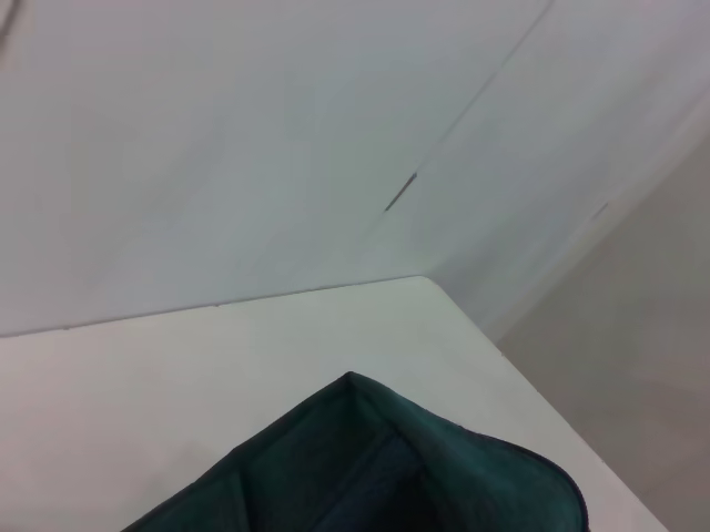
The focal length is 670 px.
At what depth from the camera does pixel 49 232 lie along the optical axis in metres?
0.35

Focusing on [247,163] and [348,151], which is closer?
[247,163]

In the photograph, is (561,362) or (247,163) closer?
(247,163)

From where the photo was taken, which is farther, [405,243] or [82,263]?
[405,243]

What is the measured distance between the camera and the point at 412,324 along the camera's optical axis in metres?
0.73

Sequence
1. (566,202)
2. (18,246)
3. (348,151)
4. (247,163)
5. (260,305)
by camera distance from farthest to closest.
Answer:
1. (566,202)
2. (260,305)
3. (348,151)
4. (247,163)
5. (18,246)

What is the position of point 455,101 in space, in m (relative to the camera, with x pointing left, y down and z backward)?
(-0.083, -0.130, -0.524)

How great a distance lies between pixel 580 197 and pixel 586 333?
622mm

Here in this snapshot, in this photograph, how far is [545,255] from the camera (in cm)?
125.9

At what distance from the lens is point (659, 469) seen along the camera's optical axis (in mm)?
1562

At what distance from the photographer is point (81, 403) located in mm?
393

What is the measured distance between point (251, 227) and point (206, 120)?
0.424ft

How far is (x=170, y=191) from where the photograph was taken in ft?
1.26

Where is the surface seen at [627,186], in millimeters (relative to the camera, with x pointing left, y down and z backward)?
(-515, -153, -1257)

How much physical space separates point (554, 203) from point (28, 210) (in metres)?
0.80

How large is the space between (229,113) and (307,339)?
266mm

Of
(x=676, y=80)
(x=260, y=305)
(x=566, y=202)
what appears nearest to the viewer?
(x=260, y=305)

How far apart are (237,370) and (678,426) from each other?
1350 mm

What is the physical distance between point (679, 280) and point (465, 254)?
0.83 meters

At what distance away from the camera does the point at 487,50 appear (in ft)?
1.62

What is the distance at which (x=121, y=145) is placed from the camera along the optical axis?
333 mm

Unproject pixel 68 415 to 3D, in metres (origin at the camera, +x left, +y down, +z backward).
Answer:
(0.157, 0.082, -0.381)

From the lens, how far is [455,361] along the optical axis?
73.2 cm
